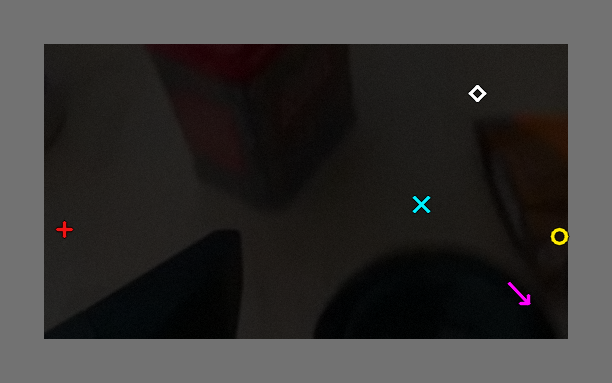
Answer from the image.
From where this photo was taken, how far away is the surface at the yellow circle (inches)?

I'd estimate 8.6 inches.

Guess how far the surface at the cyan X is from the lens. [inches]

It's about 9.8 inches away.

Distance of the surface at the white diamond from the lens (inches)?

Its depth is about 10.9 inches.

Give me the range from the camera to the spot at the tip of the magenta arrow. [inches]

It's about 4.5 inches away.

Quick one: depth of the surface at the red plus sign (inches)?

Close to 10.3 inches.

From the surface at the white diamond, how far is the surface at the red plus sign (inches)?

The distance is about 7.0 inches.

